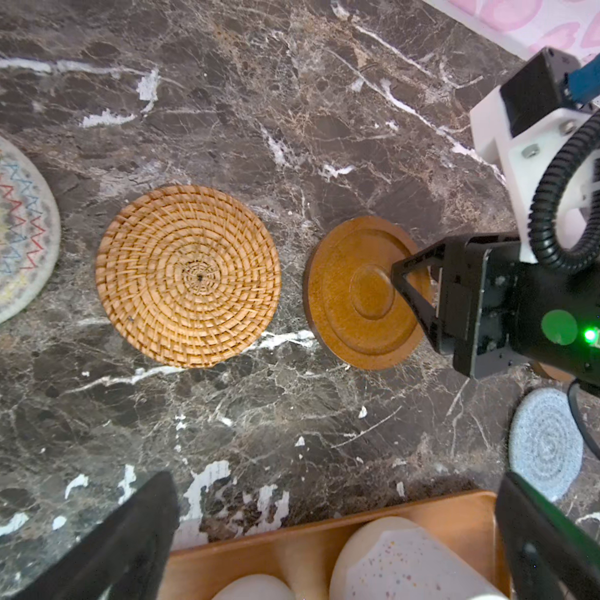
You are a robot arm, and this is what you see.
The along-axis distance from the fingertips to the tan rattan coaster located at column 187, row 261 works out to 13.7 cm.
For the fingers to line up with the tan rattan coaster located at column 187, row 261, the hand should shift 8.8 cm left.
